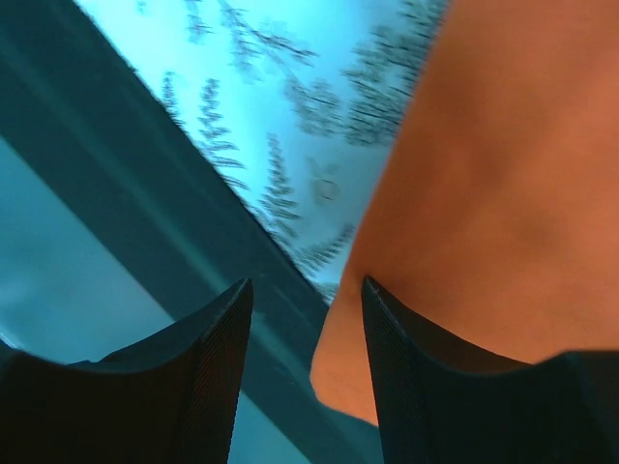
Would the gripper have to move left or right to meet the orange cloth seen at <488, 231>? Right, as far as I can tell.
